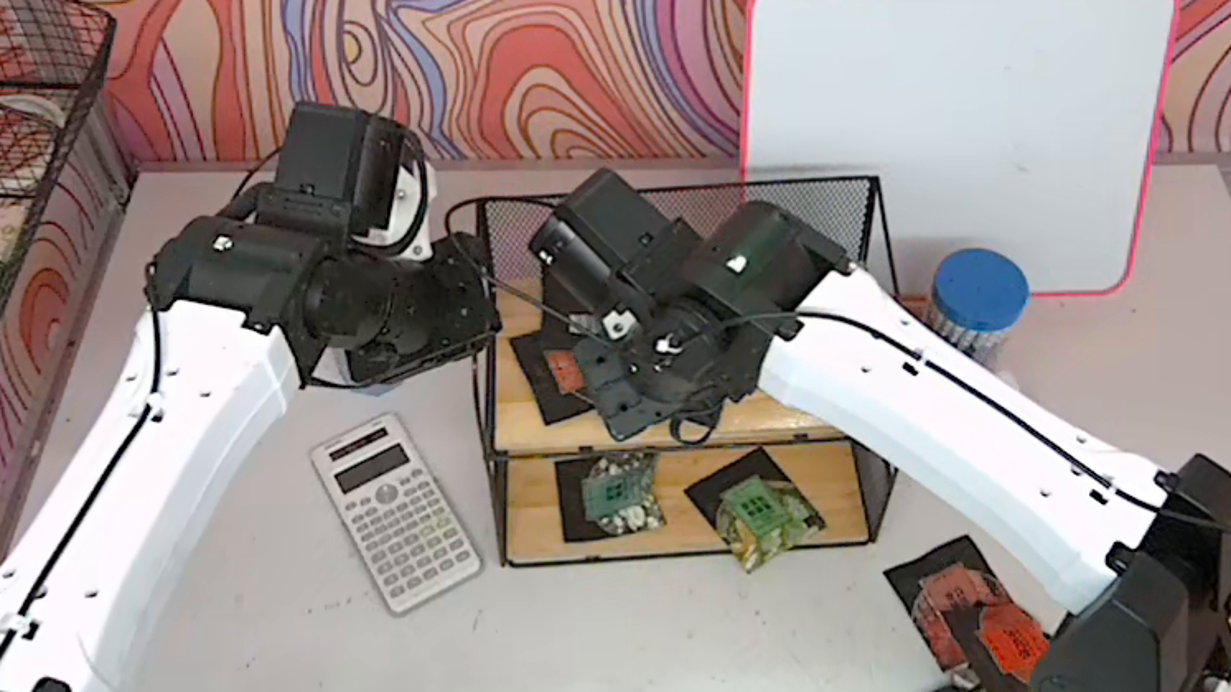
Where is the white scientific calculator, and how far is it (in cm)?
(389, 504), 97.1 cm
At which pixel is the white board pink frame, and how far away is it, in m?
(1029, 122), 0.998 m
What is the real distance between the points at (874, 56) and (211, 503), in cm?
63.9
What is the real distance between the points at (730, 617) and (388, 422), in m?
0.328
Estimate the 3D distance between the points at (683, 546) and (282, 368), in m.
0.480
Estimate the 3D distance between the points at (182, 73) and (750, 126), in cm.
57.5
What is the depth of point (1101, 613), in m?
0.493
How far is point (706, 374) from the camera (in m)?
0.575
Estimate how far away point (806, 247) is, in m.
0.583
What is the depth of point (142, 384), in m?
0.506
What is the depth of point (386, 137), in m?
0.639
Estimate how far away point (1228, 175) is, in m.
1.233
